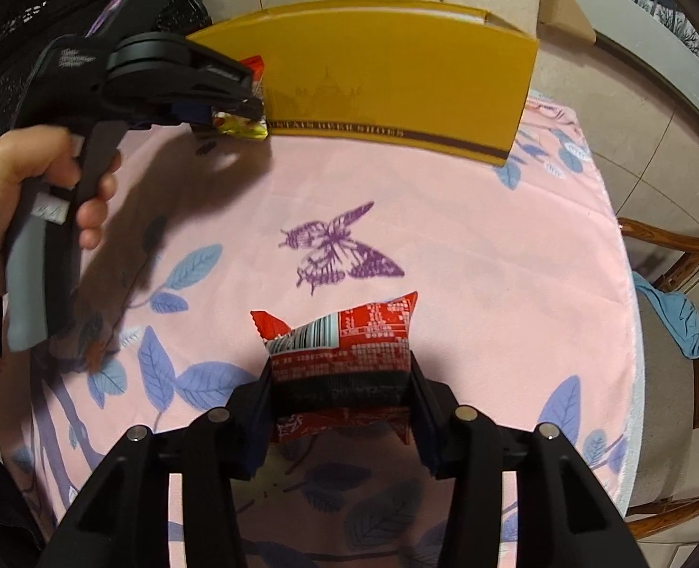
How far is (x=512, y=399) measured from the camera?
0.12 meters

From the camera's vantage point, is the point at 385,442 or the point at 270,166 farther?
the point at 270,166

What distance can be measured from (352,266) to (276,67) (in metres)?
0.17

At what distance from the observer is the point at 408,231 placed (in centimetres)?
17.8

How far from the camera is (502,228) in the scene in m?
0.18

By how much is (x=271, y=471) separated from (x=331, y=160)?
21.7 cm

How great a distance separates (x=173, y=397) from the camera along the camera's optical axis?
0.13 meters

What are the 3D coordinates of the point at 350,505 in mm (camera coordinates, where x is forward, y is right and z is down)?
(103, 1, 99)

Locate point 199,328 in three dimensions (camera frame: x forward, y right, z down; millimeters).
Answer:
(151, -86, 25)

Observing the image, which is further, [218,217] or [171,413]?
[218,217]

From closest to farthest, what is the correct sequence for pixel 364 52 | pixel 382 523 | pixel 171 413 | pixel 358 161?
pixel 382 523
pixel 171 413
pixel 364 52
pixel 358 161

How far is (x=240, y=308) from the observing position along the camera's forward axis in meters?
0.16

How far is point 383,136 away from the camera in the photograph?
0.22 m

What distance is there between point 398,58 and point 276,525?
0.28m

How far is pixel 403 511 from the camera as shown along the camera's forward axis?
0.10 metres

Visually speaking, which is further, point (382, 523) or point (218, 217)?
point (218, 217)

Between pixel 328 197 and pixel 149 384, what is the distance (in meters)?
0.17

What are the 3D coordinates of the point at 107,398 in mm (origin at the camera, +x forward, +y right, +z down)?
(127, -154, 73)

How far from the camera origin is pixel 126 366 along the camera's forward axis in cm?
13.8

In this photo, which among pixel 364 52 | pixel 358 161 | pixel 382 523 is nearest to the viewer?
pixel 382 523

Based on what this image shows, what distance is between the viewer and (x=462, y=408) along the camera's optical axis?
76 mm

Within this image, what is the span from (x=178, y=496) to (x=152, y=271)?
14.9 centimetres

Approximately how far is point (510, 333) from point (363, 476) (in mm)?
105
